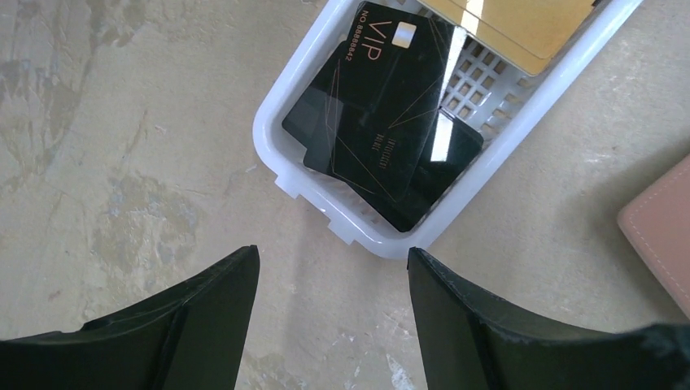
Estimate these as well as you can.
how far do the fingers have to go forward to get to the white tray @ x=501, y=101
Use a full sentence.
In the pointing direction, the distance still to close between the jaws and the white tray @ x=501, y=101 is 7.8 centimeters.
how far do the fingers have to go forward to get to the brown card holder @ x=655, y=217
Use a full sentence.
In the pointing direction, the distance still to close between the jaws and the brown card holder @ x=655, y=217 is 1.0 centimeters.
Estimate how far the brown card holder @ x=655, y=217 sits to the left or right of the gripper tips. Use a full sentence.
For the fingers to line up with the brown card holder @ x=655, y=217, the hand should shift 13.7 centimeters right.
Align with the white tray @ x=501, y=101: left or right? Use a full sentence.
For alignment with the white tray @ x=501, y=101, the direction of travel is right.
